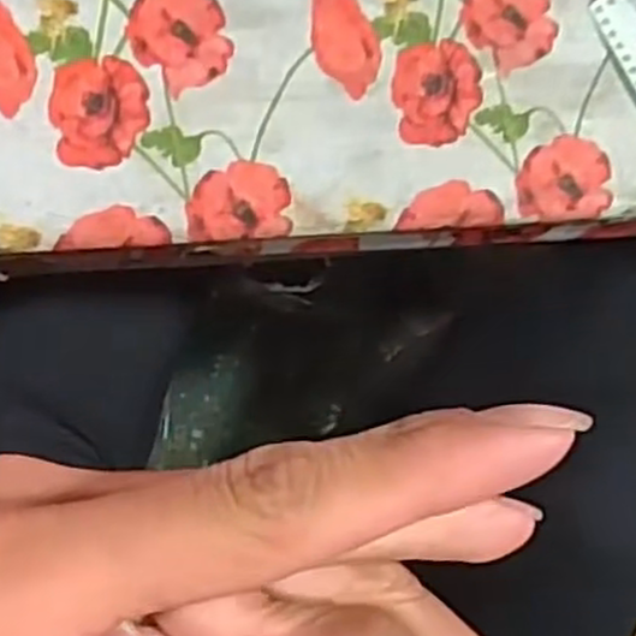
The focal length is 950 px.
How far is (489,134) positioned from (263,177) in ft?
0.307

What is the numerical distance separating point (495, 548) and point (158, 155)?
0.221 meters

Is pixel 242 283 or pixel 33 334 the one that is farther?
pixel 242 283

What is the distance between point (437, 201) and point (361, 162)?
34mm

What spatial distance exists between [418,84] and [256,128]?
67 millimetres

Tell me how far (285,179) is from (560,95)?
11.8cm

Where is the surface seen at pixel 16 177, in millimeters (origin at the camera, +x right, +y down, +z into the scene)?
(-112, -52, 345)

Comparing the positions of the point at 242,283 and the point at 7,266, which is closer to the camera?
the point at 7,266

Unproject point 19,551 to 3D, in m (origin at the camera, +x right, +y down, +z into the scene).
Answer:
(-0.042, 0.033, 0.130)

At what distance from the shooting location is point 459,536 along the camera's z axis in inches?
7.17

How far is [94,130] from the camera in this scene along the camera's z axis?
0.350m

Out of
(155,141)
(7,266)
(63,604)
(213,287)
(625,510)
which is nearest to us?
(63,604)

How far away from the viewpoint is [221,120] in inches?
14.18

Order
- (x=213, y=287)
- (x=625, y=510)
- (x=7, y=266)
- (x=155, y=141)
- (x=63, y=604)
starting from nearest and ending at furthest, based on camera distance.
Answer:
(x=63, y=604)
(x=155, y=141)
(x=7, y=266)
(x=625, y=510)
(x=213, y=287)

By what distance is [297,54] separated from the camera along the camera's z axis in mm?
366

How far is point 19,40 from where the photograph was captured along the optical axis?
345 mm

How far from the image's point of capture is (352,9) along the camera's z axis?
371 millimetres

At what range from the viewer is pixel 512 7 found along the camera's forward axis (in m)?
0.382

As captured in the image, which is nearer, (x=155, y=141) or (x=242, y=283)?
(x=155, y=141)

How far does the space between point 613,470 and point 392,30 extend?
0.230 metres

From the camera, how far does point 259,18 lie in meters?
0.364

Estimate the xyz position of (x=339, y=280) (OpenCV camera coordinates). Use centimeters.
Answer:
(2.5, -4.4, 112.7)

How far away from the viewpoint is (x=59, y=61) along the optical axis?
0.348 metres
